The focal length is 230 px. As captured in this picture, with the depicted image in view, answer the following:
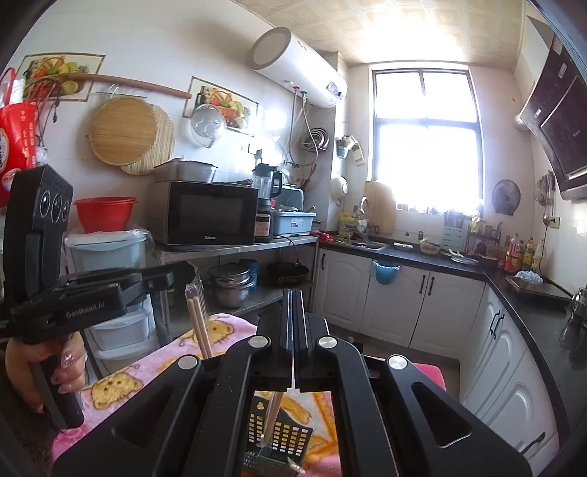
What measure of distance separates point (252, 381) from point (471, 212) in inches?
82.90

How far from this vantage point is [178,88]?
97.0 cm

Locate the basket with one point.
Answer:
(283, 437)

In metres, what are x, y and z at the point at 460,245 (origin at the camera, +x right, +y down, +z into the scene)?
(1.415, 0.034, 1.489)

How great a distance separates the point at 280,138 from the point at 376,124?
3.521 feet

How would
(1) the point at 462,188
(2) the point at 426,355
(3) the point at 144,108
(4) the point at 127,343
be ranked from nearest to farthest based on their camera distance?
(4) the point at 127,343, (3) the point at 144,108, (2) the point at 426,355, (1) the point at 462,188

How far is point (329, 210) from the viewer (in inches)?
77.90

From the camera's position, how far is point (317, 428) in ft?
1.14

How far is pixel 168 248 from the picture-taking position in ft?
2.77

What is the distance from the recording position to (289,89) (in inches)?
60.66

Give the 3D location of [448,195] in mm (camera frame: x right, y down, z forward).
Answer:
(1406, -410, 1633)

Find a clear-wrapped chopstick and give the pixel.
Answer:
(272, 415)

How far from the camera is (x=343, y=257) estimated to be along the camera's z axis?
1612 millimetres

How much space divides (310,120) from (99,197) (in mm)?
1837

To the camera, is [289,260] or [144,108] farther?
[289,260]

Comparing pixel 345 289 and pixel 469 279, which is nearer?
pixel 469 279

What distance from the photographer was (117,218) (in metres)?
0.67

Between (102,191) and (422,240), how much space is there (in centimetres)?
216.2

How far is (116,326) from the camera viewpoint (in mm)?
646
